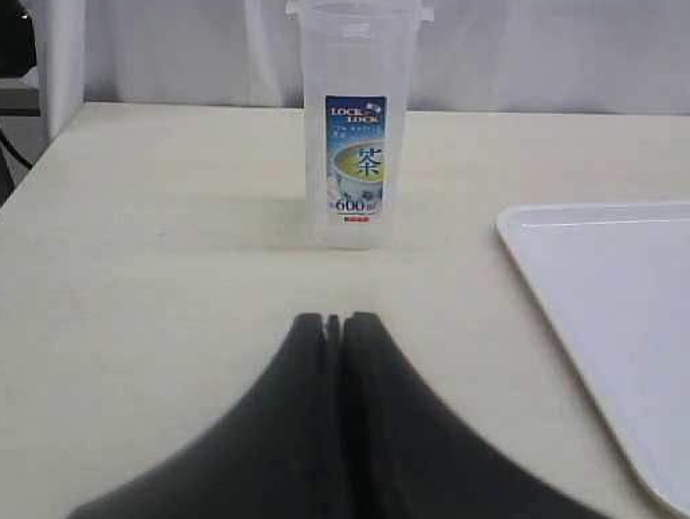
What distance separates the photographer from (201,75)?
648 millimetres

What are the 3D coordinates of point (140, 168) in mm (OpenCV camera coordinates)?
(-174, -78, 558)

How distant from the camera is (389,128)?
415 mm

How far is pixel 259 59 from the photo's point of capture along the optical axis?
63.6 cm

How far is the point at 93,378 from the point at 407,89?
25.3 centimetres

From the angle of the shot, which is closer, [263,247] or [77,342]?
[77,342]

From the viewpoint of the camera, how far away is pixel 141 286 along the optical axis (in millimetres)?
431

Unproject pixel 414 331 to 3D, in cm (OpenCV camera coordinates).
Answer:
(4.2, 4.4, 40.4)

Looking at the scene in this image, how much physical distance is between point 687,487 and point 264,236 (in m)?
0.298

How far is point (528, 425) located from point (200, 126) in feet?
1.391

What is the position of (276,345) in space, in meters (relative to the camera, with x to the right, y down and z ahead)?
(-0.040, 0.050, 0.389)

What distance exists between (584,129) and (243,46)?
34.7 cm

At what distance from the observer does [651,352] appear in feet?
1.295

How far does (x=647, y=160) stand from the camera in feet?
1.966

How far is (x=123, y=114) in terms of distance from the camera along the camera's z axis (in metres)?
0.644

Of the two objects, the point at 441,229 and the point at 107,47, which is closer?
the point at 441,229

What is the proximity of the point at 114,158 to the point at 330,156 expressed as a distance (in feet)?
0.783

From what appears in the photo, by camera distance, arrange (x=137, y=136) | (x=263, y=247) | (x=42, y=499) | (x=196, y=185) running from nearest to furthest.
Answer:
(x=42, y=499)
(x=263, y=247)
(x=196, y=185)
(x=137, y=136)

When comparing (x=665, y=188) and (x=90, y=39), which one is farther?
(x=90, y=39)

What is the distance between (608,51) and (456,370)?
428 mm

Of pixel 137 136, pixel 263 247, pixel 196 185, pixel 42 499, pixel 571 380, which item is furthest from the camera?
pixel 137 136

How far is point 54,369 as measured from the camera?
1.216 feet

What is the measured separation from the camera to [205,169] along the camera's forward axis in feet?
1.836
